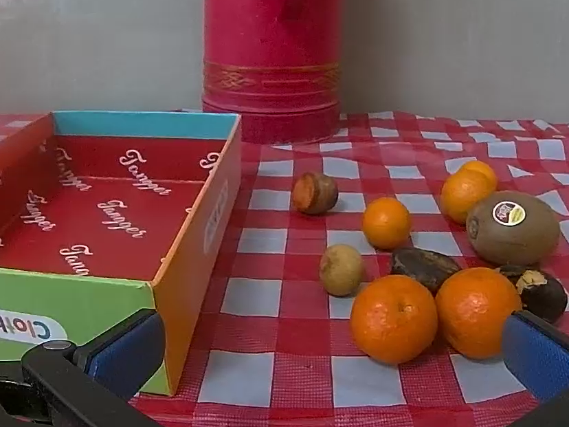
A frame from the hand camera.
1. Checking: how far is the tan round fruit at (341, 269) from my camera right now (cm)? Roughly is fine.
Maybe 26 cm.
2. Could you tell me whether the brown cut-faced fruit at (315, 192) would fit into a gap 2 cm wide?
nope
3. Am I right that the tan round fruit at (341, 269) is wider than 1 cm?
yep
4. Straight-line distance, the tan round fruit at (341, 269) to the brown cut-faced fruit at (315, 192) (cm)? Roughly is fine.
Estimated: 9 cm.
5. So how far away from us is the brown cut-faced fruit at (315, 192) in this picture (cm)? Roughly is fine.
It's roughly 35 cm from the lens.
